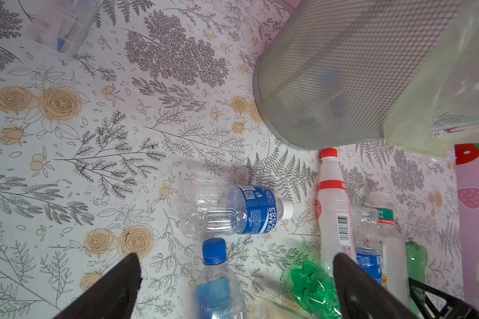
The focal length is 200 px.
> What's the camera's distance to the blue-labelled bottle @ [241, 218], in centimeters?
Depth: 24.9cm.
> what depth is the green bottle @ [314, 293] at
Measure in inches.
I'd say 11.3in.
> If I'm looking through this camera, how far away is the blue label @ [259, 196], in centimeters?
Around 26.7cm.
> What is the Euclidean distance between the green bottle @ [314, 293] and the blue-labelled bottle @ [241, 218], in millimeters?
Approximately 161mm.
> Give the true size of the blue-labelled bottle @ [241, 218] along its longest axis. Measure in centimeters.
It's 16.5cm long.
